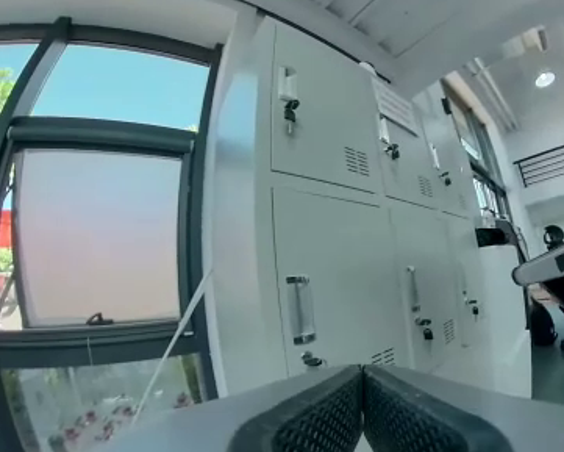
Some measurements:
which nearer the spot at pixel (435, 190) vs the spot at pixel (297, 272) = spot at pixel (297, 272)
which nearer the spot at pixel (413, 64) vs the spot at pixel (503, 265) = spot at pixel (503, 265)
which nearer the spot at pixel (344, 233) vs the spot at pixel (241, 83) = spot at pixel (344, 233)
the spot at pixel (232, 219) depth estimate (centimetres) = 52
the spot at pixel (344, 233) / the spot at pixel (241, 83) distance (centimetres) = 46
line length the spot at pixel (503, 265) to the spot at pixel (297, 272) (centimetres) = 102
